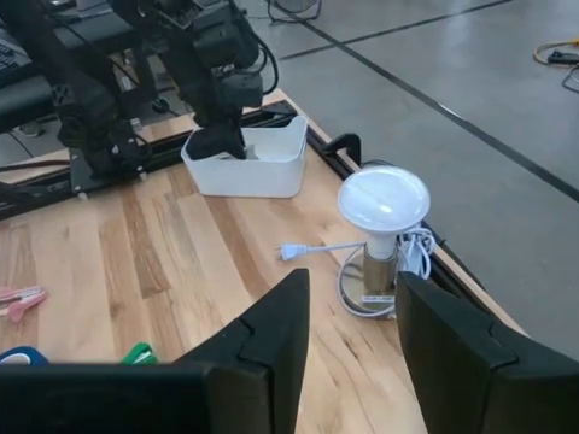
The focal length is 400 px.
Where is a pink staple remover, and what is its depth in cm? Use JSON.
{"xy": [15, 300], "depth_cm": 53.6}
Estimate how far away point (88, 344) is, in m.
0.489
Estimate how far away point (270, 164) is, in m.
0.608
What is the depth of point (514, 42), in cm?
324.0
